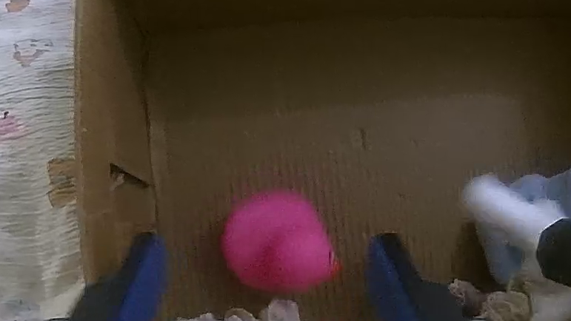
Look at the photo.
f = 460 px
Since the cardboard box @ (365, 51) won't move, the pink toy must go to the right in the image to meet it.
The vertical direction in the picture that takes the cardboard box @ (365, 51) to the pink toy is down.
